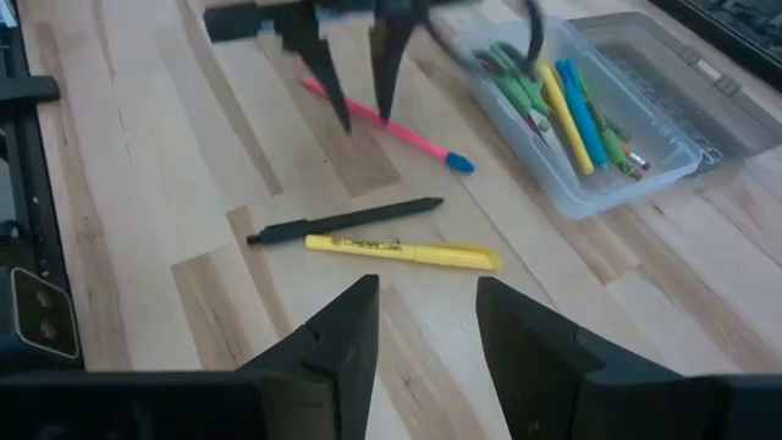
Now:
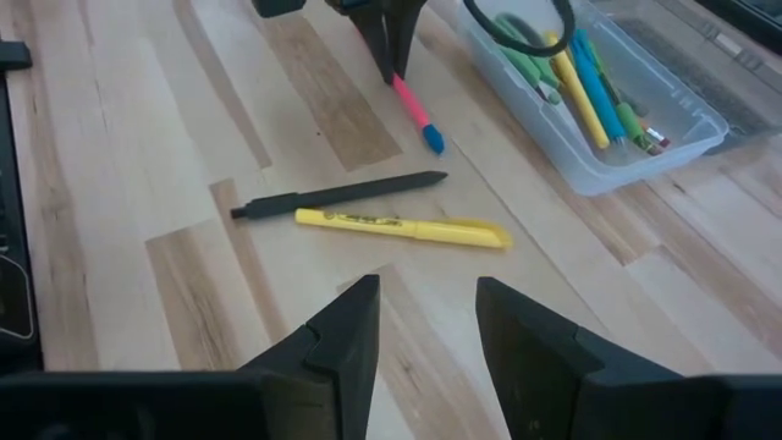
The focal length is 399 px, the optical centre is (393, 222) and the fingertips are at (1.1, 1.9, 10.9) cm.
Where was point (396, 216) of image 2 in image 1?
[397, 241]
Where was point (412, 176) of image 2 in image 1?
[411, 202]
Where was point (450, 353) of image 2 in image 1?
[446, 369]
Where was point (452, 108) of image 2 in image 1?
[450, 135]
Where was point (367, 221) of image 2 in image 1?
[370, 246]
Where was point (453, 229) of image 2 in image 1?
[449, 252]
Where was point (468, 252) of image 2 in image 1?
[463, 274]
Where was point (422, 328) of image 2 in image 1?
[420, 344]
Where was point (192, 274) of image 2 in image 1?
[213, 297]
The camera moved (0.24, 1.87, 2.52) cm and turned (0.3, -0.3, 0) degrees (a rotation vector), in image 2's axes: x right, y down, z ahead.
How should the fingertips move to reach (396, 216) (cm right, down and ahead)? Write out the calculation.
In image 1: (397, 241)
Lens distortion: small
With the camera's turn undone = (397, 241) rotated by (-0.3, 0.3, 0) degrees = (399, 243)
Shift in y = 243 - 216 = 27 px
Pixels from centre = 243 - 222 = 21 px
Depth = (focal length * move down - pixels from centre * move ahead) / shift = (399 * 1.87 - 21 * 2.52) / 27 = (746.13 - 52.92) / 27 = 693.21 / 27 = 25.7 cm
Right of the camera = (x - centre x) * depth / focal length = (396 - 393) * 25.7 / 399 = 0.2 cm
Down from the camera = (y - centre y) * depth / focal length = (216 - 222) * 25.7 / 399 = -0.4 cm
From the fingertips = (right, down, depth) - fingertips = (0.2, -0.4, 25.7) - (1.1, 1.9, 10.9) = (-0.9, -2.3, 14.8) cm
Between the fingers? no
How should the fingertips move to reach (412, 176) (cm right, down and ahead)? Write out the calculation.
In image 1: (411, 202)
Lens distortion: small
With the camera's turn undone = (411, 202) rotated by (-0.3, 0.3, 0) degrees = (413, 204)
Shift in y = 204 - 176 = 28 px
Pixels from centre = 204 - 222 = -18 px
Depth = (focal length * move down - pixels from centre * move ahead) / shift = (399 * 1.87 - (-18) * 2.52) / 28 = (746.13 - (-45.36)) / 28 = 791.49 / 28 = 28.3 cm
Right of the camera = (x - centre x) * depth / focal length = (412 - 393) * 28.3 / 399 = 1.3 cm
Down from the camera = (y - centre y) * depth / focal length = (176 - 222) * 28.3 / 399 = -3.3 cm
From the fingertips = (right, down, depth) - fingertips = (1.3, -3.3, 28.3) - (1.1, 1.9, 10.9) = (0.2, -5.2, 17.4) cm
Between the fingers? no
